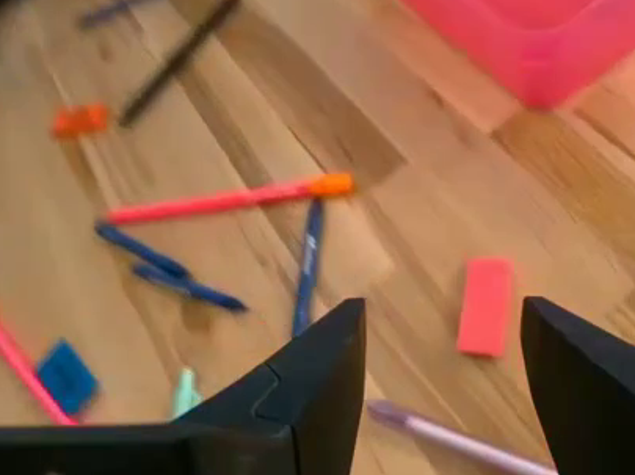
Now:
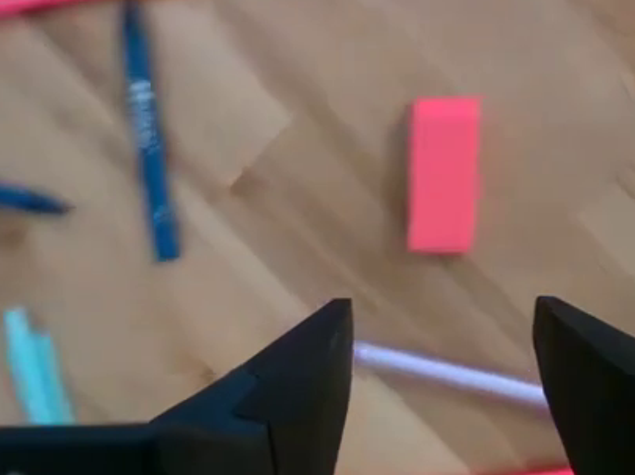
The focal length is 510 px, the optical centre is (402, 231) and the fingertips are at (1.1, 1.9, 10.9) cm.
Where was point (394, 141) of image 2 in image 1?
[456, 284]
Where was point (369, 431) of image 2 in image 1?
out of view
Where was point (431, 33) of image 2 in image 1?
[486, 225]
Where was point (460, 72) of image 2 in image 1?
[501, 247]
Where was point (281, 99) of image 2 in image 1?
[391, 256]
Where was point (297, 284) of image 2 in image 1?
[379, 375]
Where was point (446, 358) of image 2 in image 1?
[472, 436]
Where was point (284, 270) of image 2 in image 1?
[371, 361]
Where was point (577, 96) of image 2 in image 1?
[577, 263]
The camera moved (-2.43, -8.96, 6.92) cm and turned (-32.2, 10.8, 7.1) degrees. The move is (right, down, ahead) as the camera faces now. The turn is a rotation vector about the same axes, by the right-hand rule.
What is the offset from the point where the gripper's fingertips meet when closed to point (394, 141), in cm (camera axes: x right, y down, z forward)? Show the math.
In image 1: (456, 284)
Lens distortion: small
Corrected for the turn = (456, 284) rotated by (32.2, -10.8, -7.1) degrees = (345, -22)
Disparity in y = -22 - 141 = -163 px
Pixels from centre = -22 - 231 = -253 px
Depth = (focal length * move down - pixels from centre * move ahead) / disparity = (510 * (-8.96) - (-253) * 6.92) / (-163) = (-4569.6 - (-1750.76)) / (-163) = -2818.84 / (-163) = 17.3 cm
Right of the camera = (x - centre x) * depth / focal length = (394 - 402) * 17.3 / 510 = -0.3 cm
Down from the camera = (y - centre y) * depth / focal length = (141 - 231) * 17.3 / 510 = -3.1 cm
From the fingertips = (right, down, depth) - fingertips = (-0.3, -3.1, 17.3) - (1.1, 1.9, 10.9) = (-1.4, -5.0, 6.4) cm
Between the fingers? no
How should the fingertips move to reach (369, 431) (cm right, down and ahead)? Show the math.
In image 1: out of view, so can't triangulate
Estimated depth: about 18.6 cm
Right of the camera = (x - centre x) * depth / focal length = (369 - 402) * 18.6 / 510 = -1.2 cm
Down from the camera = (y - centre y) * depth / focal length = (431 - 231) * 18.6 / 510 = 7.3 cm
From the fingertips = (right, down, depth) - fingertips = (-1.2, 7.3, 18.6) - (1.1, 1.9, 10.9) = (-2.3, 5.4, 7.7) cm
Between the fingers? no
